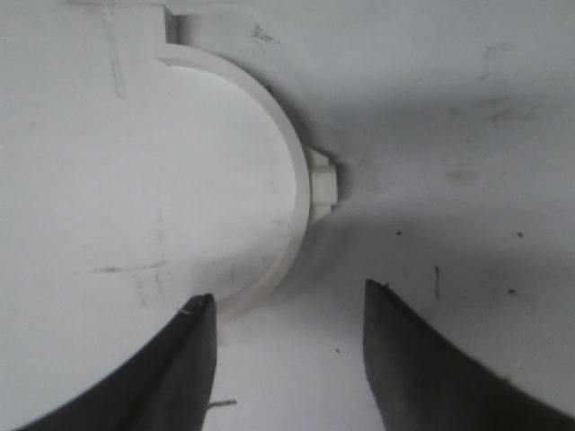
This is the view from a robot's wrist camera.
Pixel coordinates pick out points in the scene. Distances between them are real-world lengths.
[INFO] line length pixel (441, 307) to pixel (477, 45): 12.4 cm
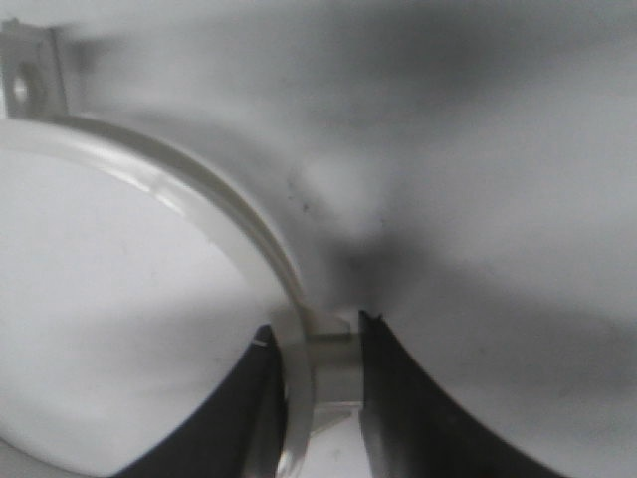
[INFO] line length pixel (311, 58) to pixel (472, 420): 9.1 cm
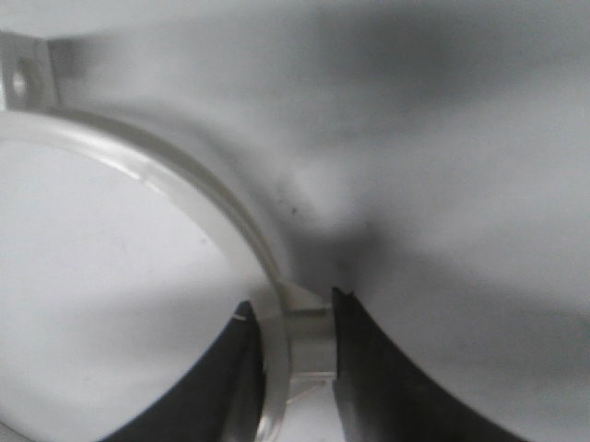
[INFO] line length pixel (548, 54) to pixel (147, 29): 10.4 cm
